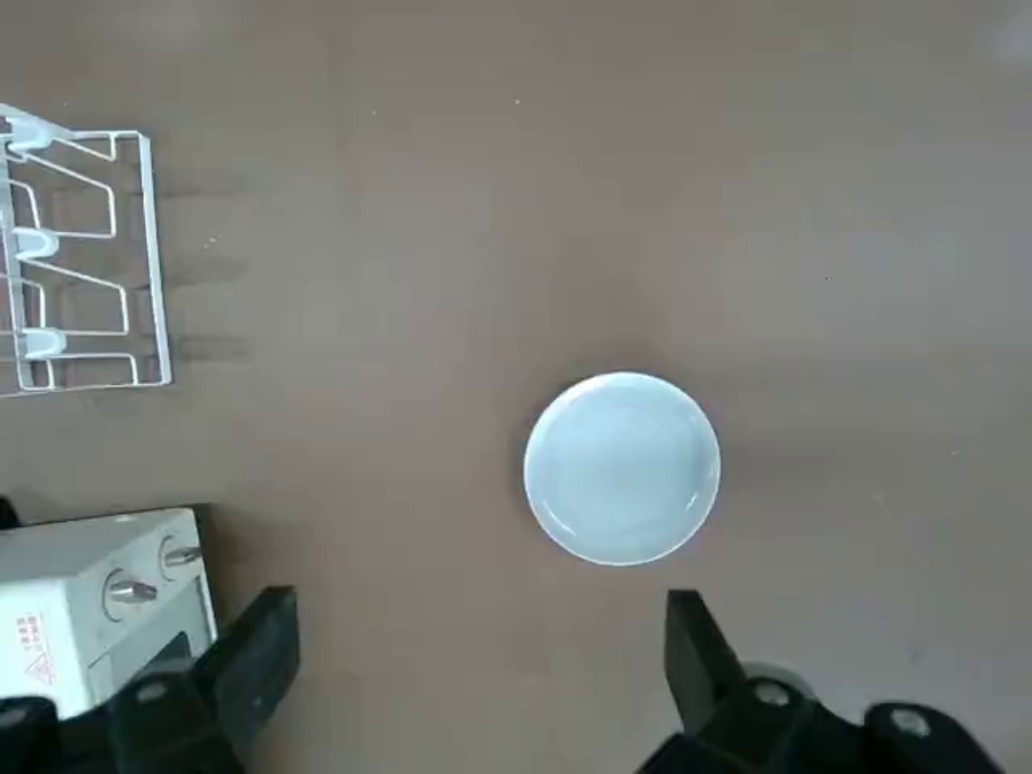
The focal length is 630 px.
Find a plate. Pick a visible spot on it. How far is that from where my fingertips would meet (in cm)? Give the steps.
Where the fingertips would meet: pixel (485, 599), depth ≈ 15.6 cm
Plate: pixel (621, 460), depth ≈ 60.3 cm
Ahead = object depth - fingertip depth = 60.3 - 15.6 = 44.7 cm
Right of the fingertips ≈ 10.7 cm
Down from the fingertips ≈ 1.1 cm
Distance = √(ahead² + right² + down²) = √(44.7² + 10.7² + 1.1²) = 46.0 cm
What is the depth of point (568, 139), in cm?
57.9
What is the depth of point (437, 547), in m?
0.614
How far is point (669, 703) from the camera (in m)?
0.634
